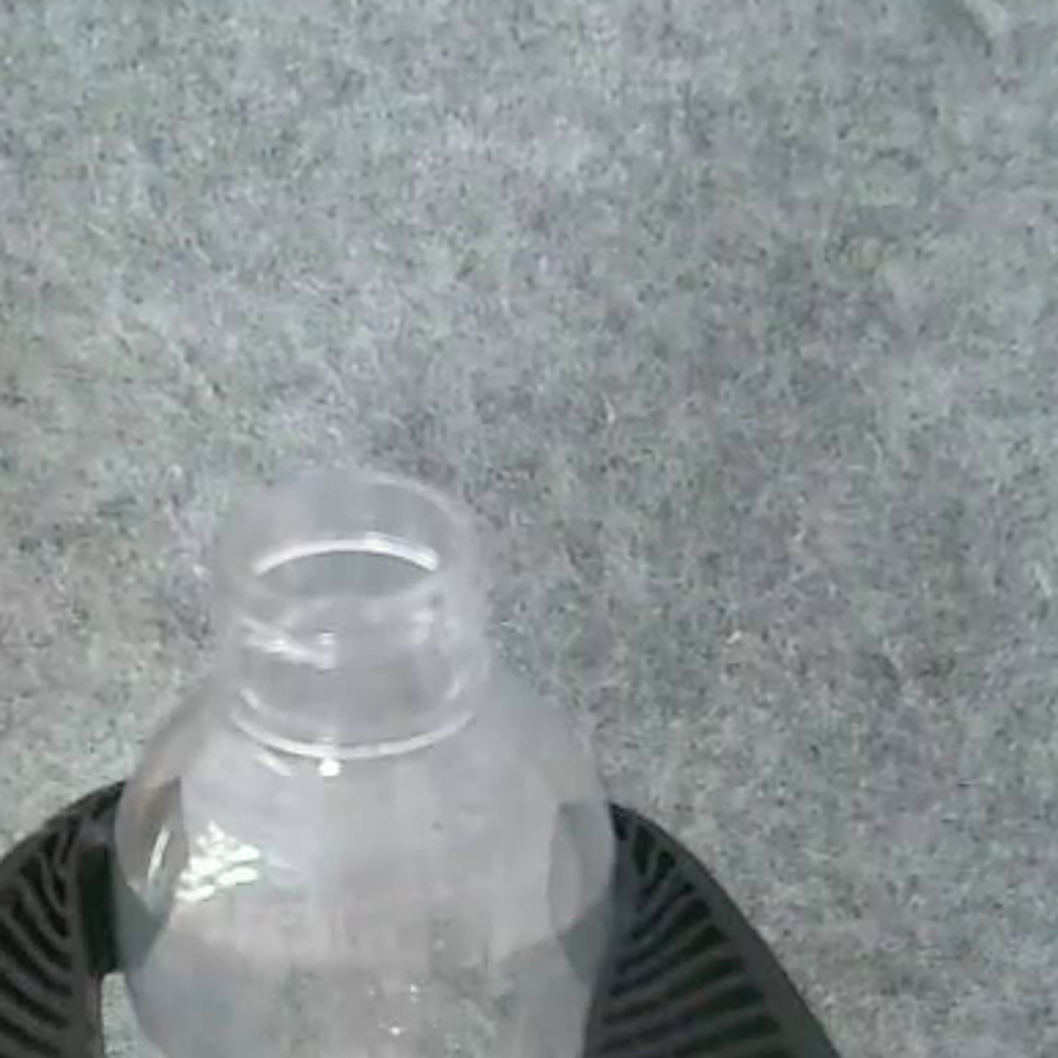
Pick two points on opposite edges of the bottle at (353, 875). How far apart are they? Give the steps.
True size ≈ 4.7 cm
Opposite edges: (119, 875), (609, 875)
Size in the image = 609 − 119 = 490 px
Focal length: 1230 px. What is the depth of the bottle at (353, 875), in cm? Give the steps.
Depth = focal length × true size ÷ size in the image = 1230 × 4.7 ÷ 490 = 11.8 cm
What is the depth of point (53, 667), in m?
0.22
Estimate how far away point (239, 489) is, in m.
0.22
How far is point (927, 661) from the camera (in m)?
0.22
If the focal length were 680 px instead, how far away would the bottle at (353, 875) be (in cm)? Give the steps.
Depth = focal length × true size ÷ size in the image = 680 × 4.7 ÷ 490 = 6.5 cm
